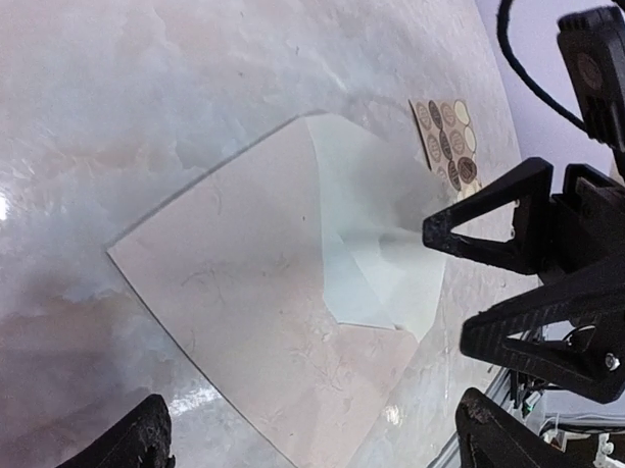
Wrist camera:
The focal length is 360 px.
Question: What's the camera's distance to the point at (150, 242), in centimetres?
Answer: Approximately 11.7 centimetres.

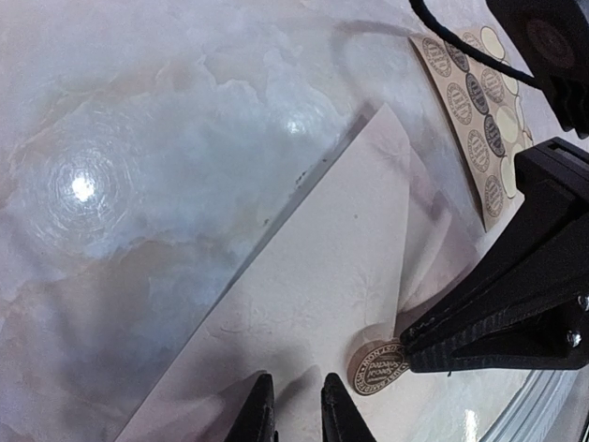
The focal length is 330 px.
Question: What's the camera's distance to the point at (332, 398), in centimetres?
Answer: Approximately 7.7 centimetres.

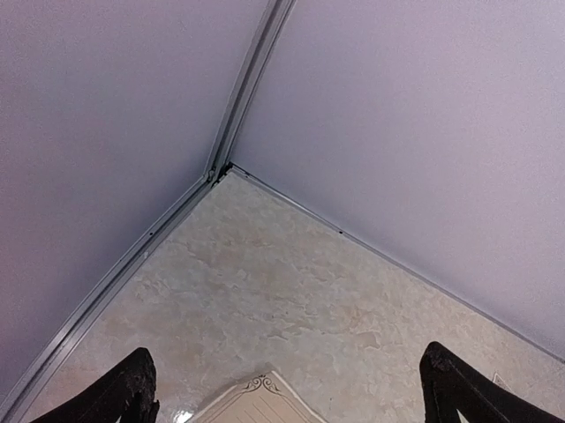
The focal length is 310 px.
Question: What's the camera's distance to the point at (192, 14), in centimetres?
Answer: Approximately 25.4 centimetres.

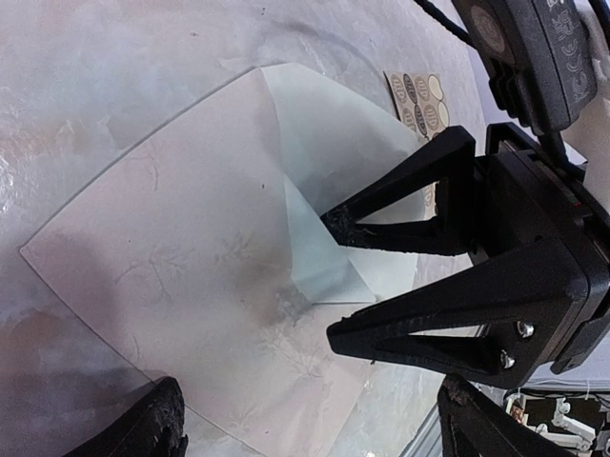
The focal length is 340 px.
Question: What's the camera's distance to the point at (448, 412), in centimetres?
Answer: Approximately 8.5 centimetres.

